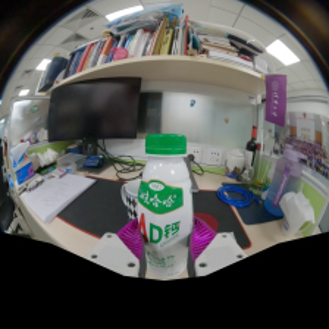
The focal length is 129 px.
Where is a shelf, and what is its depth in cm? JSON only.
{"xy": [147, 66], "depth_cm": 41.3}
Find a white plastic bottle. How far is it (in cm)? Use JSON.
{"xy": [165, 206], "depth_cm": 9.4}
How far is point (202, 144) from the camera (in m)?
0.675
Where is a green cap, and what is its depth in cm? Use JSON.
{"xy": [166, 144], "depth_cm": 9.6}
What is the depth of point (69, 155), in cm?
57.6
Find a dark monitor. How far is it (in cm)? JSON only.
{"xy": [96, 110], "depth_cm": 54.3}
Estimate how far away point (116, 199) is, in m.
0.378
